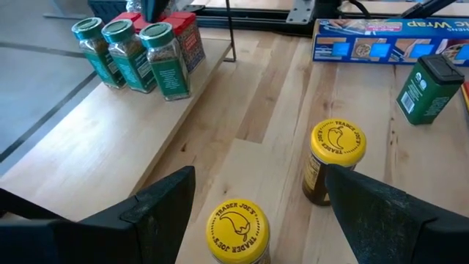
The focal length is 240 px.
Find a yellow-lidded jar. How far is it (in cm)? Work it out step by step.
Position in the image: (238, 225)
Opposite edges: (206, 231), (269, 231)
Apparent size = 269 - 206 = 63 px
Actual size ~ 4.7 cm
Distance = focal length * actual size / apparent size = 240 * 4.7 / 63 = 17.9 cm
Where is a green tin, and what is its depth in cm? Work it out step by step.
Position in the image: (429, 87)
Opposite edges: (409, 75), (446, 103)
Apparent size = sqrt((446 - 409)**2 + (103 - 75)**2) = 46 px
Actual size ~ 6.1 cm
Distance = focal length * actual size / apparent size = 240 * 6.1 / 46 = 31.8 cm
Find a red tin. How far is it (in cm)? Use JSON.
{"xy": [189, 38], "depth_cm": 39.3}
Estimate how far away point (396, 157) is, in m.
0.321
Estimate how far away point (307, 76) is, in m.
0.452
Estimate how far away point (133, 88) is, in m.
0.400
